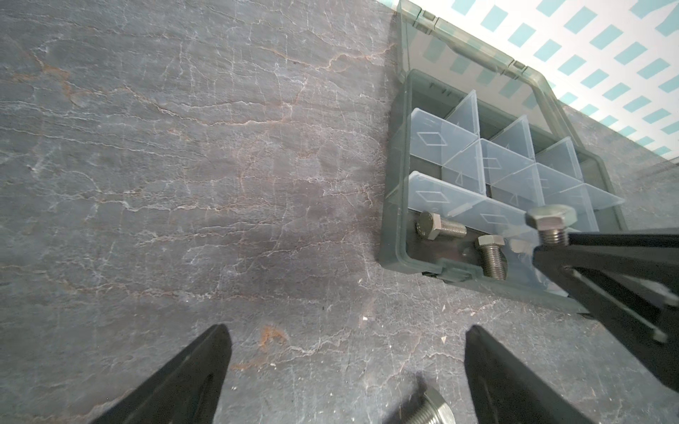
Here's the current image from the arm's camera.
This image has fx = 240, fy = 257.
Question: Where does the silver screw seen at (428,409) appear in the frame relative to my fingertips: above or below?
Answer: In the frame, the silver screw seen at (428,409) is below the fingertips.

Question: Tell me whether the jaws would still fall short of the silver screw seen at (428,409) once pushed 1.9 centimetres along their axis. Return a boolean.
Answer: True

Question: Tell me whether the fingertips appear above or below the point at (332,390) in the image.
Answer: In the image, the fingertips are above the point at (332,390).

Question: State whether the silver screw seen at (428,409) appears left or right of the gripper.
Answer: I'm going with right.

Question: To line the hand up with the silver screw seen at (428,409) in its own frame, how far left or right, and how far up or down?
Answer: Move the gripper 6.2 centimetres right and 11.4 centimetres down.

